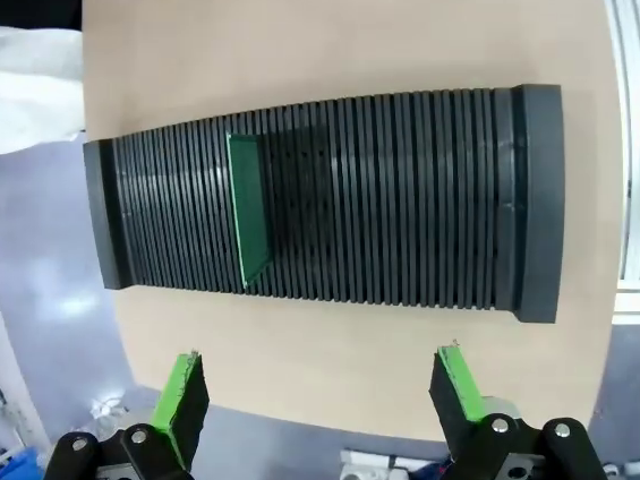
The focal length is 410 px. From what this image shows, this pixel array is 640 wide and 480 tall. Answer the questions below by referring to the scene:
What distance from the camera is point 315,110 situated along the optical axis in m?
0.337

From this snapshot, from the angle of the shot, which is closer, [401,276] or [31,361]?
[401,276]

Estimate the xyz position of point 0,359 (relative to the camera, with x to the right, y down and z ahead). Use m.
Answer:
(-2.679, 0.991, 2.584)

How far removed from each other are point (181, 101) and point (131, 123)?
8.2 centimetres

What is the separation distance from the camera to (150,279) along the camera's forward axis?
0.448m

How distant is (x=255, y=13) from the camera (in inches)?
14.09

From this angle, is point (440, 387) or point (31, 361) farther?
point (31, 361)

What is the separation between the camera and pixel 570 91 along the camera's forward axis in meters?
0.277

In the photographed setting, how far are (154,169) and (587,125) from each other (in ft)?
1.372

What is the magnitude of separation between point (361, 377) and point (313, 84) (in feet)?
0.945

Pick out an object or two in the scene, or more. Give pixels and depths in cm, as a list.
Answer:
- PCB (248,207): 33.9 cm
- rack (412,194): 32.3 cm

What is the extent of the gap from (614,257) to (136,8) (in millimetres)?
571

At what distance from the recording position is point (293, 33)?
0.350 metres

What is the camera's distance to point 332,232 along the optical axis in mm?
358

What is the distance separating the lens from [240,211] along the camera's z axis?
1.049ft

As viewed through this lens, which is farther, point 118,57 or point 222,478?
point 222,478

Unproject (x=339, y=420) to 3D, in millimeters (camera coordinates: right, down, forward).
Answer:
(21, 201, 427)

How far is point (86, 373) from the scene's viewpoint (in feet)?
6.556
